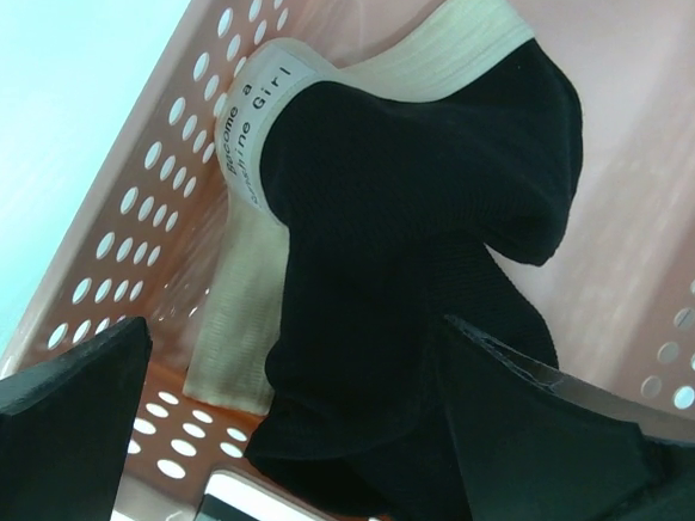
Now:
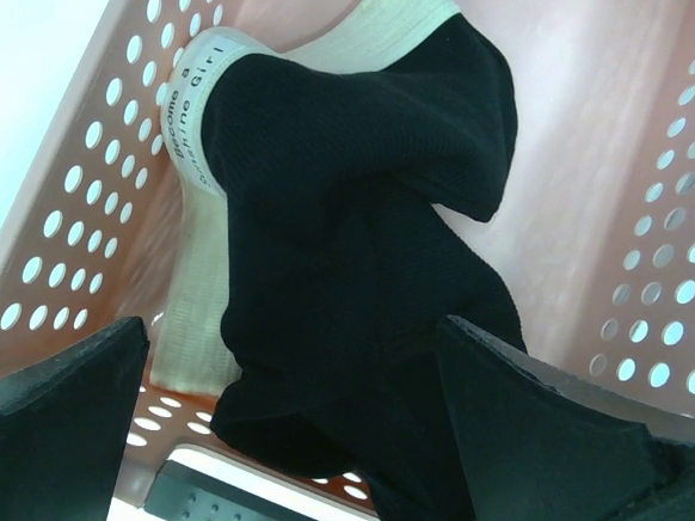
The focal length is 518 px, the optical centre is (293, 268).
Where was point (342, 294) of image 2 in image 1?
[392, 342]
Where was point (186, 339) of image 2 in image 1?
[220, 353]
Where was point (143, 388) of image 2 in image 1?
[175, 400]
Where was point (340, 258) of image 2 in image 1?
[394, 306]
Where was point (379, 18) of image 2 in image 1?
[449, 32]
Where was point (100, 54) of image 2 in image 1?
[169, 75]
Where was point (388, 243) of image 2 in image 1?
[441, 287]
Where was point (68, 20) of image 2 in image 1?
[121, 3]
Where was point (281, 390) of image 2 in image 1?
[321, 431]
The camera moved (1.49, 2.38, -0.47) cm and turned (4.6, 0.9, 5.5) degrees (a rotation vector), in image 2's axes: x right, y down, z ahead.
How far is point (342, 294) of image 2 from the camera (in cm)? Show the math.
Same point in image 1: (392, 342)
Lens distortion: small
With the camera's turn undone = (392, 342) rotated by (-4.6, -0.9, -5.5) degrees = (394, 375)
Parallax in y = 375 − 294 = 81 px
Pixels from centre = 375 − 268 = 107 px
Depth = (focal length × move down − pixels from centre × move ahead) ÷ parallax = (518 × 2.38 − 107 × (-0.47)) ÷ 81 = (1232.84 − (-50.29)) ÷ 81 = 1283.13 ÷ 81 = 15.8 cm
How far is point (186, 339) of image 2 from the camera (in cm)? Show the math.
Same point in image 1: (220, 353)
Lens distortion: small
With the camera's turn undone = (220, 353) rotated by (-4.6, -0.9, -5.5) degrees = (221, 404)
Parallax in y = 404 − 339 = 65 px
Pixels from centre = 404 − 268 = 136 px
Depth = (focal length × move down − pixels from centre × move ahead) ÷ parallax = (518 × 2.38 − 136 × (-0.47)) ÷ 65 = (1232.84 − (-63.92)) ÷ 65 = 1296.76 ÷ 65 = 20.0 cm
